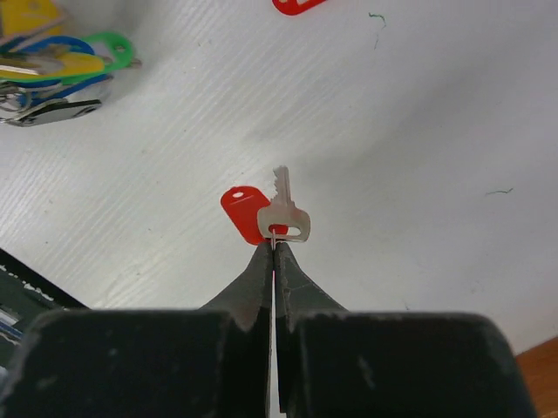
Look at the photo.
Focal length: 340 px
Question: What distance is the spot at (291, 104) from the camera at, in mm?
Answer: 201 mm

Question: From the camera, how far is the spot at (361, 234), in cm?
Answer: 24.0 cm

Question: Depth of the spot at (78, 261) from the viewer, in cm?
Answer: 26.5 cm

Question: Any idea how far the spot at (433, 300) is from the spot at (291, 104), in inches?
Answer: 7.3 in

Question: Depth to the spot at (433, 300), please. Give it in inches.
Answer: 10.4 in

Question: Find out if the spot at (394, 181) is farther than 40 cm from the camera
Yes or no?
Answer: No

